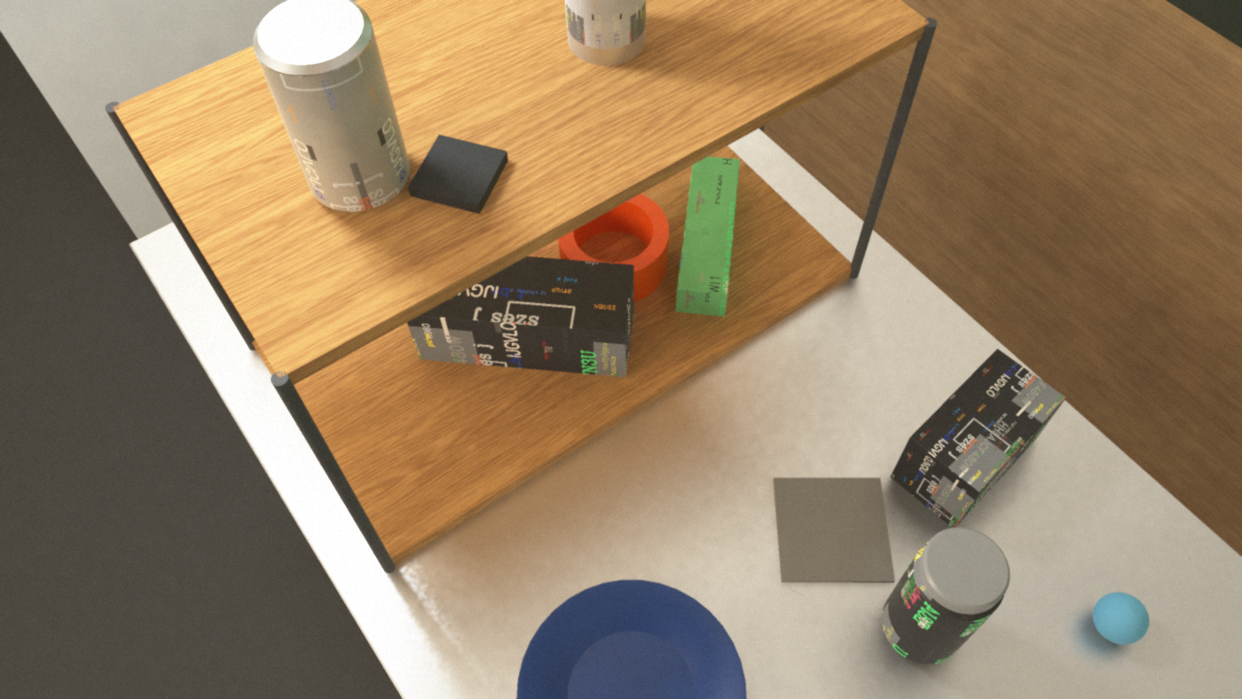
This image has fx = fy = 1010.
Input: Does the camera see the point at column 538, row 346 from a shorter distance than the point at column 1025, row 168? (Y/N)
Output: Y
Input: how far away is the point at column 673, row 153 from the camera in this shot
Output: 67.1 cm
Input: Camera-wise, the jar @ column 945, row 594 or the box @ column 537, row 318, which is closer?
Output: the jar
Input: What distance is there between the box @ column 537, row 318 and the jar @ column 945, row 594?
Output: 39.7 cm
